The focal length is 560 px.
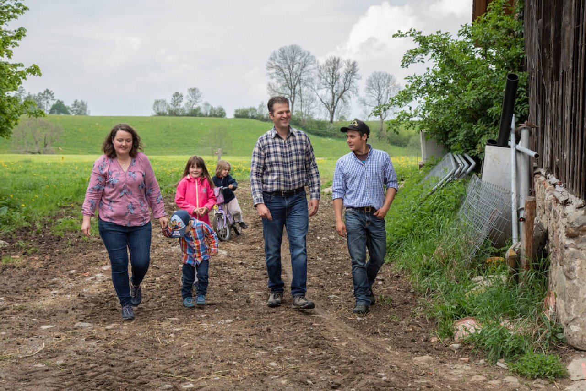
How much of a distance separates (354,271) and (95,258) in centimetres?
484

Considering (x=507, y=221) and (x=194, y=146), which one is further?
(x=194, y=146)

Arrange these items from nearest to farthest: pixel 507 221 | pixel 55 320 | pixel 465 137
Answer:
pixel 55 320
pixel 507 221
pixel 465 137

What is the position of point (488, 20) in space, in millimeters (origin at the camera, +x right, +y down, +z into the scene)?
(3860, -3452, 11133)

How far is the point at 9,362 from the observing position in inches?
173

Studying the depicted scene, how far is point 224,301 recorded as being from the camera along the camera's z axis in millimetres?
6535

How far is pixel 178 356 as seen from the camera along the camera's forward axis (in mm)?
4555

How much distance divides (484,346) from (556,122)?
2.81 metres

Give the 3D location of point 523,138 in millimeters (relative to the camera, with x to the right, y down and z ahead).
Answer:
(2925, -728, 7133)

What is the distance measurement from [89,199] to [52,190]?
357 inches

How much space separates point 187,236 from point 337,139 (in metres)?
57.8

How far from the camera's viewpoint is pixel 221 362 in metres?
4.43

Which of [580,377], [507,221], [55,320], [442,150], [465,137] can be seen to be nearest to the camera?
[580,377]

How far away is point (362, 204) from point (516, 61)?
19.3 ft

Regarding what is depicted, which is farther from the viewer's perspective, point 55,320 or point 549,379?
point 55,320

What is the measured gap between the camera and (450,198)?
28.1 ft

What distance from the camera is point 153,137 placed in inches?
2621

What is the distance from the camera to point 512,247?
6.00 metres

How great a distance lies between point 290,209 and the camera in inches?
240

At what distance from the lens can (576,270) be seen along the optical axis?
4508 millimetres

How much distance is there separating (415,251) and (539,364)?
11.0 ft

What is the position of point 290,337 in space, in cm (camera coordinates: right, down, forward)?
(-3, 129, 509)
